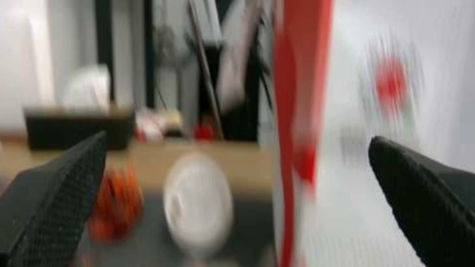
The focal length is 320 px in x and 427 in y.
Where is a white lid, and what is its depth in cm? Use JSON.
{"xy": [196, 192], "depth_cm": 41.7}
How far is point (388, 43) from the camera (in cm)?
20.5
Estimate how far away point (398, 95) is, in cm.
20.9
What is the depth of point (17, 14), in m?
0.782
